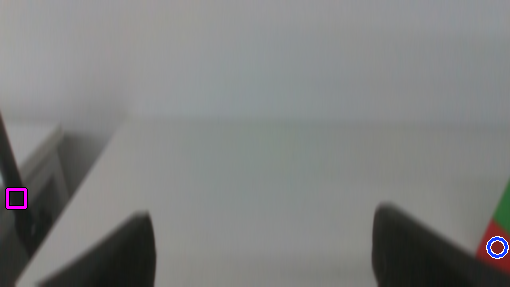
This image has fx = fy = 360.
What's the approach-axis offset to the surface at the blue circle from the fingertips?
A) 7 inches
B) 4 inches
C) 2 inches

A

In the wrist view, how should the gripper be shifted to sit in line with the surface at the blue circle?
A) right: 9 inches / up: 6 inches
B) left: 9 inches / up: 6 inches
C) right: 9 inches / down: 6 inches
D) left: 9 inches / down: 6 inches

C

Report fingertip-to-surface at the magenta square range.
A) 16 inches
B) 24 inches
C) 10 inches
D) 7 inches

A

